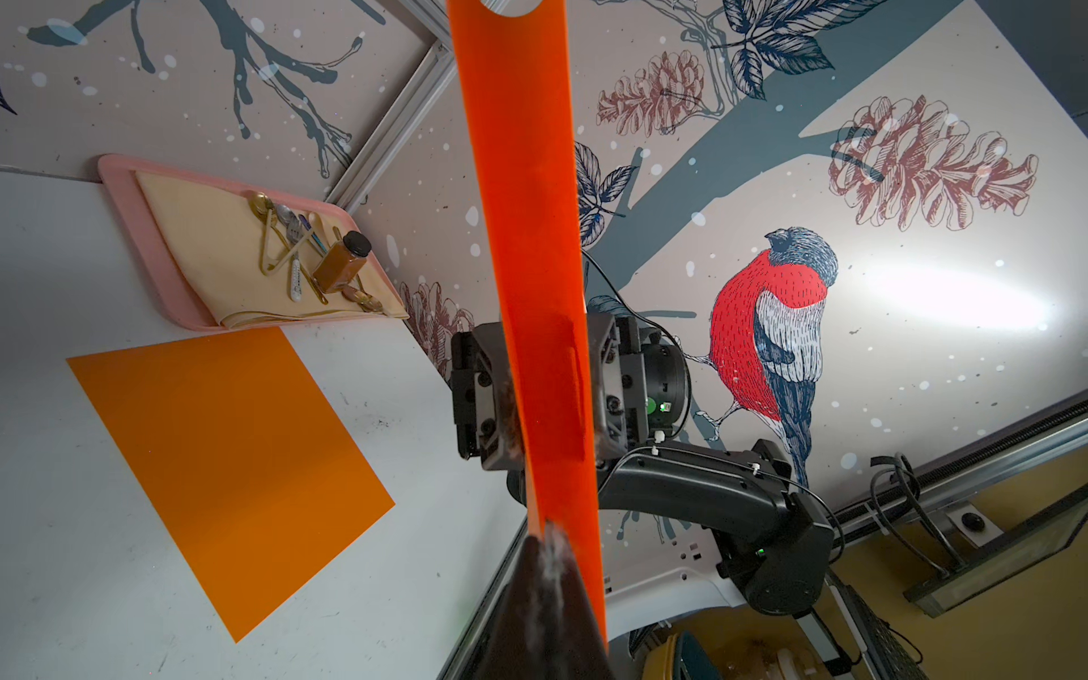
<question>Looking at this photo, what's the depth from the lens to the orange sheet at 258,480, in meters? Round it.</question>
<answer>0.42m.</answer>
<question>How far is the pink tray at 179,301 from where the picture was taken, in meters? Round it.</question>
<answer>0.46m.</answer>
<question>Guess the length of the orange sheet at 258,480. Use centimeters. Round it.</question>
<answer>29cm.</answer>
